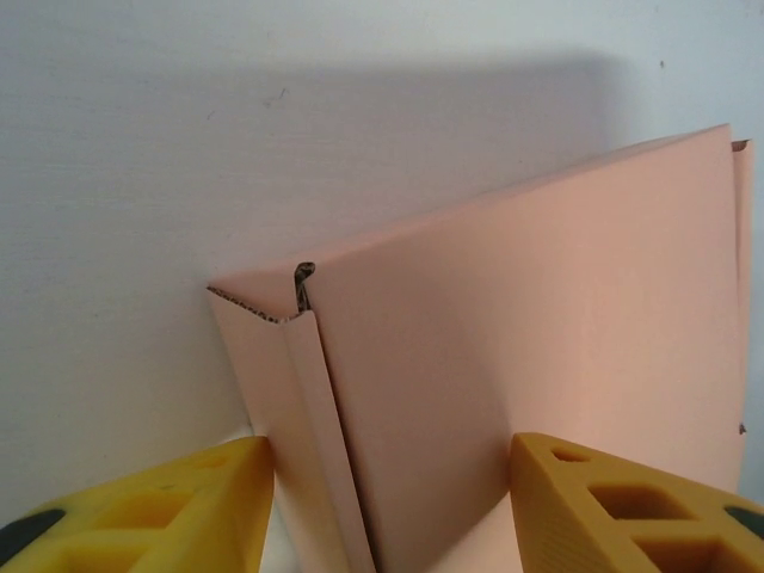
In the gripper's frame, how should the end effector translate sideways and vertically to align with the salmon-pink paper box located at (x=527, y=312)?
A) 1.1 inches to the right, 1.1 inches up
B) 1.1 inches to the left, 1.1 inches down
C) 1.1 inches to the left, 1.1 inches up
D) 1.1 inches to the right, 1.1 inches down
A

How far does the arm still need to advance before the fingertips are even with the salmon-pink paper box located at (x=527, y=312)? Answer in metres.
0.012 metres

